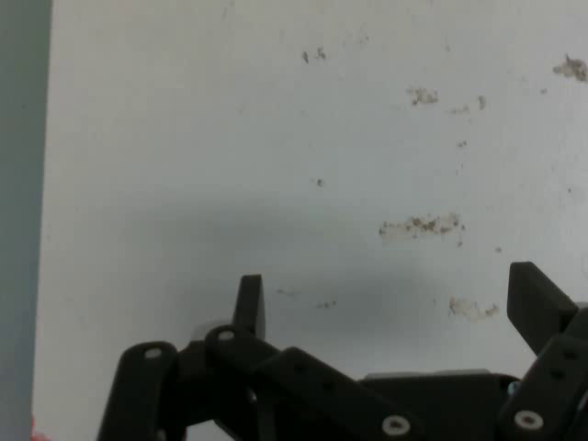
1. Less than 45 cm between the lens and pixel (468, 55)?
Yes
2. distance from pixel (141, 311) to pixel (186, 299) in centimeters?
2.7 cm
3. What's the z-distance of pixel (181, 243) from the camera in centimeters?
31.4 cm
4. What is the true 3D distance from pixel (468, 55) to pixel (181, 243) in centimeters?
18.3 cm
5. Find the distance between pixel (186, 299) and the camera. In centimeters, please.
31.4 cm
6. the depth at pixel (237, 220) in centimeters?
30.9 cm
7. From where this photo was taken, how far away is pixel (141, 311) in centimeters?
31.8 cm
